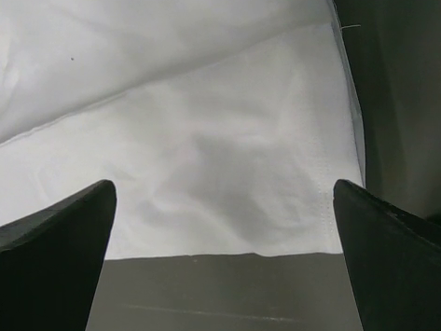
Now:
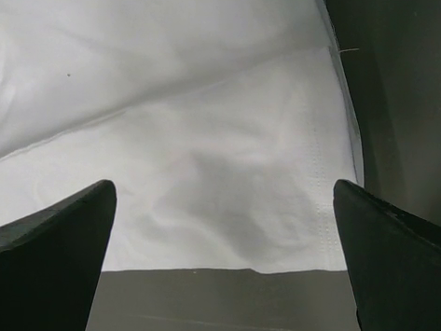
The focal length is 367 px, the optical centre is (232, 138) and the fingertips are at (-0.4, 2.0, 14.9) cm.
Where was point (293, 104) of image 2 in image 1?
[295, 83]
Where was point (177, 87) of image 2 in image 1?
[180, 67]
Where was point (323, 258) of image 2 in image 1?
[325, 240]
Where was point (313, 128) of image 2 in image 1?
[315, 107]
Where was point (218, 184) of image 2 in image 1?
[220, 166]
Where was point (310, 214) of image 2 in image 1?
[311, 195]
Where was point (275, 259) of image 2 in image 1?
[277, 241]
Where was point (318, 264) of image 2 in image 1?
[320, 246]
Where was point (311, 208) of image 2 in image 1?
[313, 188]
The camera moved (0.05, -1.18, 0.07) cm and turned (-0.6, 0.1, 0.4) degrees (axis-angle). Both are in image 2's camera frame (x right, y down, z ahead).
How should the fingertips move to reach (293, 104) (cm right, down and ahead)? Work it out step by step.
In image 1: (295, 83)
Lens distortion: small
With the camera's turn undone = (295, 83) rotated by (0.6, -0.1, -0.4) degrees = (294, 79)
Disparity in y = 79 - 104 = -25 px
Pixels from centre = 79 - 138 = -59 px
Depth = (focal length × move down - pixels from centre × move ahead) / disparity = (367 × (-1.18) - (-59) × 0.07) / (-25) = (-433.06 - (-4.13)) / (-25) = -428.93 / (-25) = 17.2 cm
Right of the camera = (x - centre x) × depth / focal length = (293 - 232) × 17.2 / 367 = 2.9 cm
Down from the camera = (y - centre y) × depth / focal length = (104 - 138) × 17.2 / 367 = -1.6 cm
Offset = (right, down, depth) - fingertips = (2.9, -1.6, 17.2) - (-0.4, 2.0, 14.9) = (3.3, -3.6, 2.3) cm
If I closed now, would that point be between the fingertips? no
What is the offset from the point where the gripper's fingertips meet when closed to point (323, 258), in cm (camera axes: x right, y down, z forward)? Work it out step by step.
In image 1: (325, 240)
Lens distortion: small
With the camera's turn undone = (325, 240) rotated by (0.6, -0.1, -0.4) degrees = (325, 235)
Disparity in y = 235 - 258 = -23 px
Pixels from centre = 235 - 138 = 97 px
Depth = (focal length × move down - pixels from centre × move ahead) / disparity = (367 × (-1.18) - 97 × 0.07) / (-23) = (-433.06 - 6.79) / (-23) = -439.85 / (-23) = 19.1 cm
Right of the camera = (x - centre x) × depth / focal length = (323 - 232) × 19.1 / 367 = 4.7 cm
Down from the camera = (y - centre y) × depth / focal length = (258 - 138) × 19.1 / 367 = 6.2 cm
Offset = (right, down, depth) - fingertips = (4.7, 6.2, 19.1) - (-0.4, 2.0, 14.9) = (5.1, 4.2, 4.2) cm
If I closed now, would that point be between the fingertips? no
